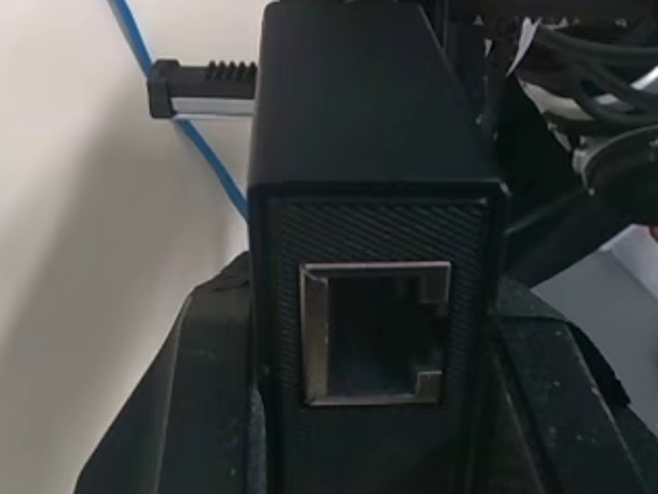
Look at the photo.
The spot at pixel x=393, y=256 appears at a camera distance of 7 cm.
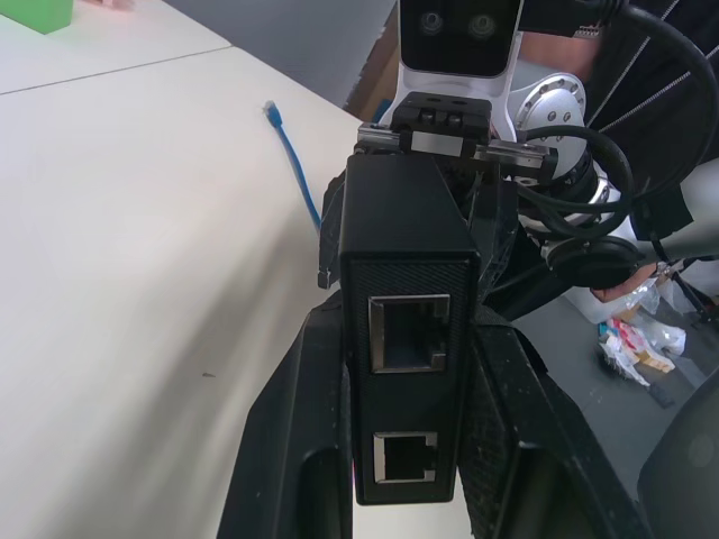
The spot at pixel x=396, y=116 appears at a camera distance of 15 cm.
